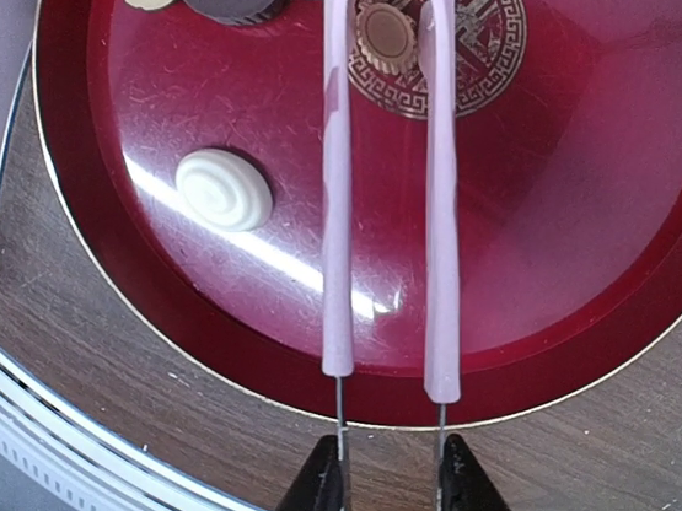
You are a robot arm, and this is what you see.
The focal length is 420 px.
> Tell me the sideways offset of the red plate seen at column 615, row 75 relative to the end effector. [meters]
right by 0.088m
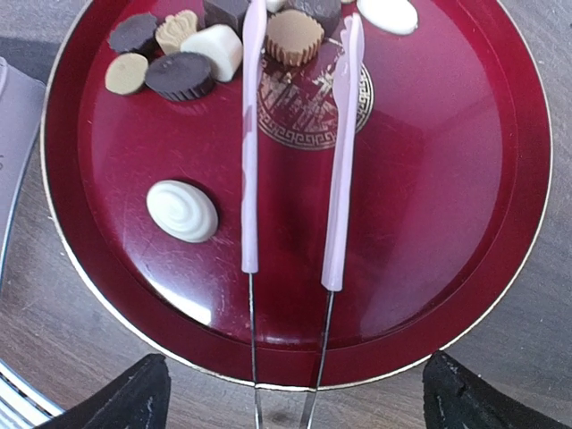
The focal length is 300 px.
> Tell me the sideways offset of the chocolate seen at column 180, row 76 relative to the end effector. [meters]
left by 0.057m
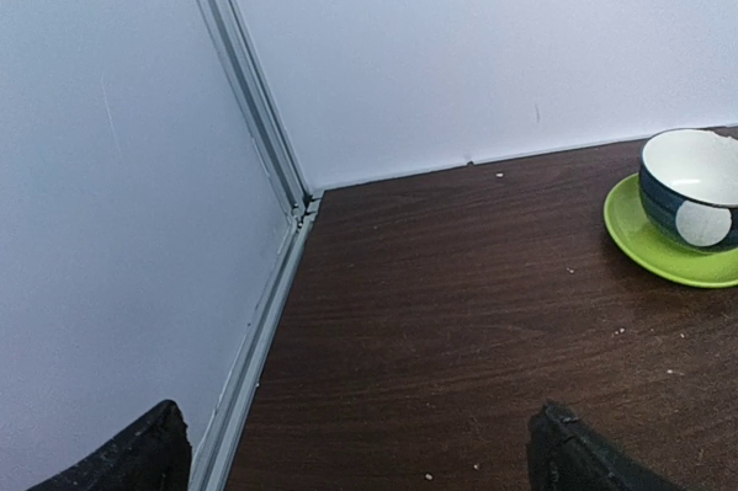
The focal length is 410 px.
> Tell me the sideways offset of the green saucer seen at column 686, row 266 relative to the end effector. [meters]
right by 0.239m
